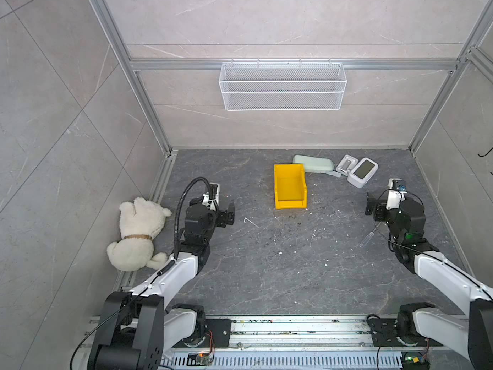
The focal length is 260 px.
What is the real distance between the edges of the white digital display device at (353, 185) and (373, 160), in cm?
15.6
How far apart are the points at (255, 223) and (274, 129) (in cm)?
44.7
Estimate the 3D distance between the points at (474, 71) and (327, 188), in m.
0.663
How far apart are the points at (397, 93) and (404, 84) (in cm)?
3.9
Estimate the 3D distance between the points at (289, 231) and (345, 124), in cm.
55.3
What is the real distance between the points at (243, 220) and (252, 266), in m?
0.180
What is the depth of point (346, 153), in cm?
121.8
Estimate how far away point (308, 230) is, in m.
0.969
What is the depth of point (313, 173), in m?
1.144
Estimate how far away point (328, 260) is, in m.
0.892
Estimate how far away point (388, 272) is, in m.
0.869
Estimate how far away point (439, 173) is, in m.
1.105
